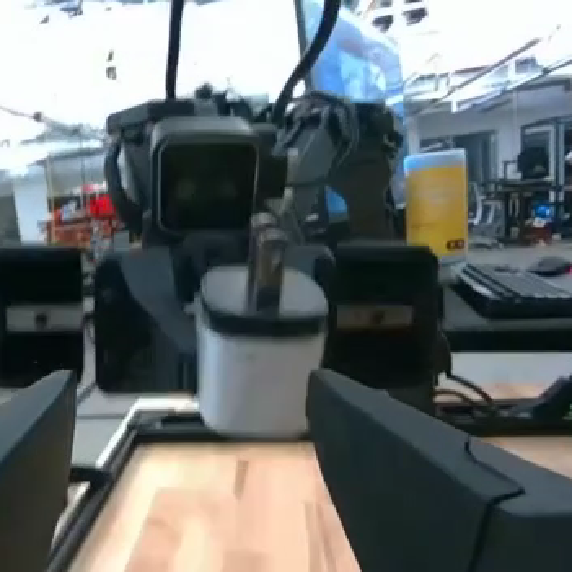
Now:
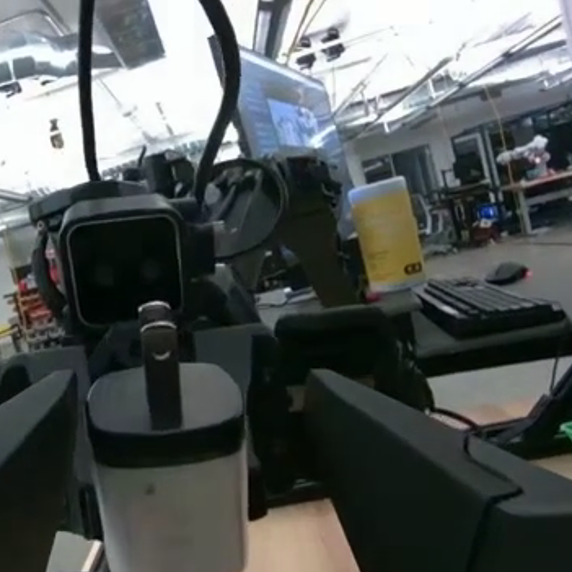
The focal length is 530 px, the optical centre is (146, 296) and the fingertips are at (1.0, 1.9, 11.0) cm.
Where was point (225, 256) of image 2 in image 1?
[293, 184]
